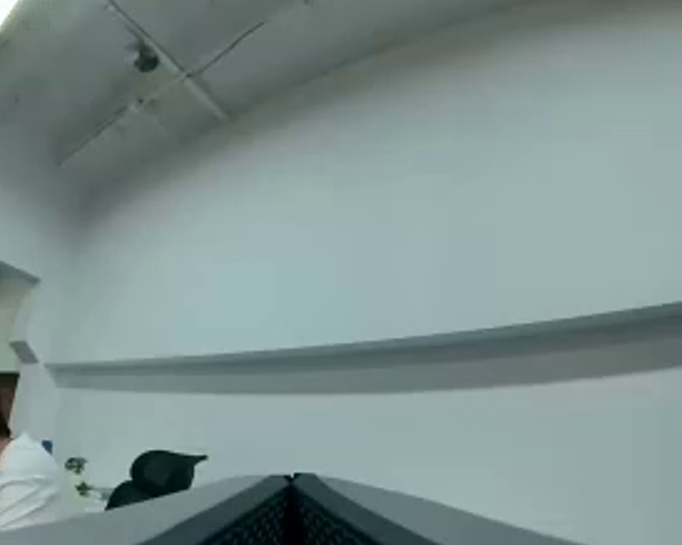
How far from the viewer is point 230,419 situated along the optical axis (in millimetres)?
1522

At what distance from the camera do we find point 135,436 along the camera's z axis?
1711 millimetres

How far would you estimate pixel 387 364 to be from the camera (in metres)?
1.350

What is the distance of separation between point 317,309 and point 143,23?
1998 mm

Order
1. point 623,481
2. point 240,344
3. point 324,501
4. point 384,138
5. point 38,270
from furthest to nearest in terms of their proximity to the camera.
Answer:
point 38,270 → point 384,138 → point 240,344 → point 623,481 → point 324,501

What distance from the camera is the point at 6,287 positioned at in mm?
3099

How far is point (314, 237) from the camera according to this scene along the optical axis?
5.097 ft

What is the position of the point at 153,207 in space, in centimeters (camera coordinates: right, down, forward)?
(-125.4, -45.0, 231.9)

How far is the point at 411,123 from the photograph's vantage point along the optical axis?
1.609 metres

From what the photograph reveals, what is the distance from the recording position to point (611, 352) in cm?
104.4

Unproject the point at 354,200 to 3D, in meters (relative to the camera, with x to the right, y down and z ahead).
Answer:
(0.059, -0.299, 1.547)

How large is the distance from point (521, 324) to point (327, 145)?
1.214 meters

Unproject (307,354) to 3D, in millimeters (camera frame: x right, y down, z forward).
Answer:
(-128, 319, 1425)

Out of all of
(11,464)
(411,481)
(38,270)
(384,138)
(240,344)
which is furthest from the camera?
(38,270)

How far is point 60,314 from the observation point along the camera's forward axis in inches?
93.12

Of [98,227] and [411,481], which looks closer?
[411,481]

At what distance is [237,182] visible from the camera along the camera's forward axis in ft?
6.517

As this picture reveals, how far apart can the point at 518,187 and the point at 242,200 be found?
4.251 ft

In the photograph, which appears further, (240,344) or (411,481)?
(240,344)

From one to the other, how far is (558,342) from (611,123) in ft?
2.689

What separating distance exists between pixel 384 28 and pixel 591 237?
1511 millimetres

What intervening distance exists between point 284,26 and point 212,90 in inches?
25.15

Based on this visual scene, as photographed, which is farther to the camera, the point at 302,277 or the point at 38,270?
the point at 38,270
